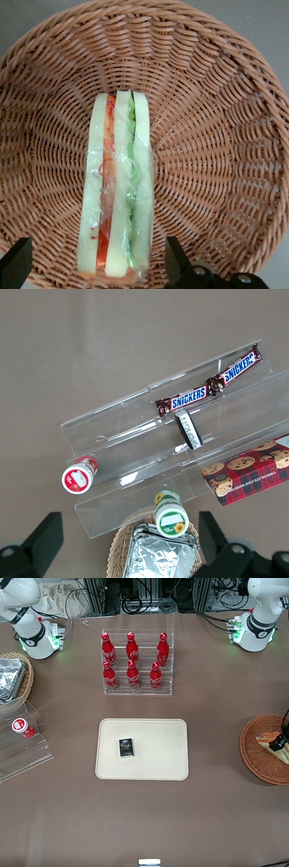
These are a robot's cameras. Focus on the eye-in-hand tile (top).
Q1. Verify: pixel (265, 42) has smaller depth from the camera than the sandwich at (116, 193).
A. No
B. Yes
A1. A.

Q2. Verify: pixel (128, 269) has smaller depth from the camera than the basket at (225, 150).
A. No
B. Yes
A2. B.

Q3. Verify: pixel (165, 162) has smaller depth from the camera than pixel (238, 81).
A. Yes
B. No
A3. B.

